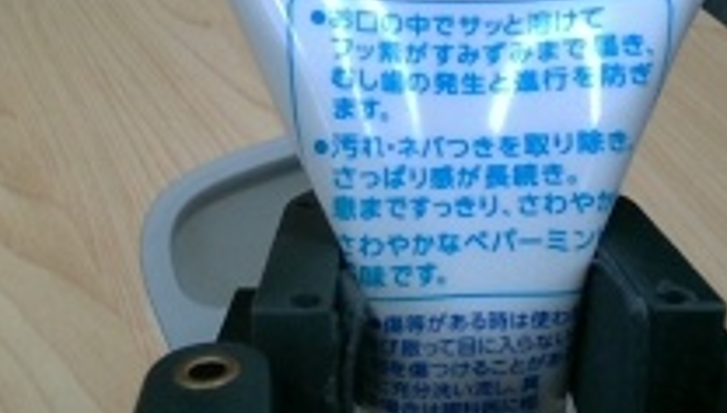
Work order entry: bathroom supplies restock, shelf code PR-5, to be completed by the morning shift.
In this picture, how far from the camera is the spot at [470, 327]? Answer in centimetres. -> 8.3 cm.
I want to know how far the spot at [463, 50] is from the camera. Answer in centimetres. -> 7.6 cm.
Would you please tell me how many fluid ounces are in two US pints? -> There are 32 US fluid ounces in two US pints.
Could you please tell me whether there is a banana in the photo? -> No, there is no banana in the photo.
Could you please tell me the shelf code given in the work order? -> PR-5
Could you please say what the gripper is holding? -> A white tube with blue Japanese text
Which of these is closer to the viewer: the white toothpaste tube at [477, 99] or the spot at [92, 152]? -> The white toothpaste tube at [477, 99].
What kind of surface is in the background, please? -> A light wood-grain surface
